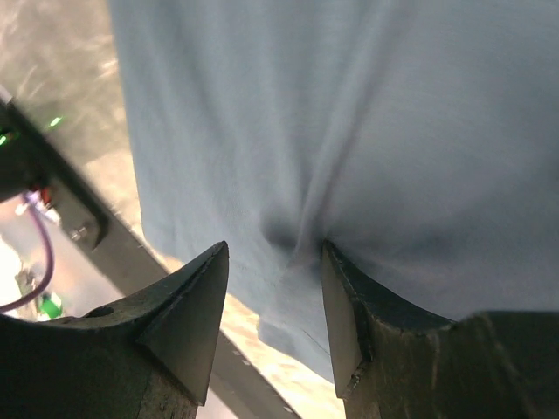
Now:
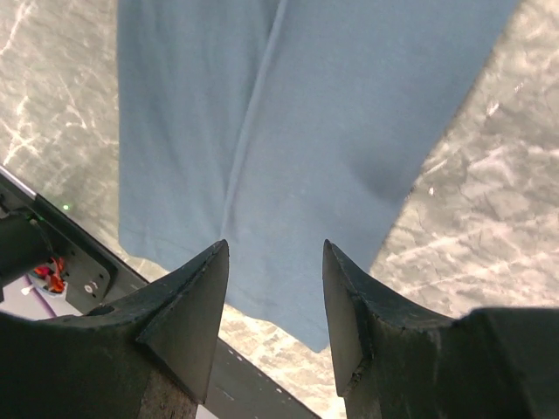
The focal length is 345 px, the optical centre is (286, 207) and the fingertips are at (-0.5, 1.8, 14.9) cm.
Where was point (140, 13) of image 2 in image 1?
out of view
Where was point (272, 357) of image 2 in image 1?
[284, 379]
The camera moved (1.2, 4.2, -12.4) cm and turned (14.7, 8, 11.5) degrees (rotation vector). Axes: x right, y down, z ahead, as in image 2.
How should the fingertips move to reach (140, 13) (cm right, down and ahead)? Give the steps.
Match in image 1: out of view, so can't triangulate
Depth ≈ 23.3 cm
Right of the camera ≈ -10.0 cm
Down from the camera ≈ -13.3 cm
Offset = (right, down, depth) - fingertips = (-10.0, -13.3, 23.3) - (-0.5, 1.8, 14.9) = (-9.5, -15.1, 8.4) cm
Would the fingertips close on that exact spot? no
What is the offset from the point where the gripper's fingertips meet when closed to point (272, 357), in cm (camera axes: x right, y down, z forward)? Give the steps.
Match in image 1: (284, 379)
Lens distortion: small
Without the rotation = (284, 379) rotated by (-14.7, -8, -11.5) degrees = (282, 511)
Parallax in y = 511 - 357 = 154 px
Pixels from centre = 511 - 207 = 304 px
Depth = (focal length · move down - pixels from centre · move ahead) / parallax = (345 · 4.2 - 304 · (-12.4)) / 154 = (1449 - (-3769.6)) / 154 = 5218.6 / 154 = 33.9 cm
Right of the camera = (x - centre x) · depth / focal length = (272 - 286) · 33.9 / 345 = -1.4 cm
Down from the camera = (y - centre y) · depth / focal length = (357 - 207) · 33.9 / 345 = 14.7 cm
Offset = (right, down, depth) - fingertips = (-1.4, 14.7, 33.9) - (-0.5, 1.8, 14.9) = (-0.9, 12.9, 19.0) cm
Would the fingertips close on that exact spot? no
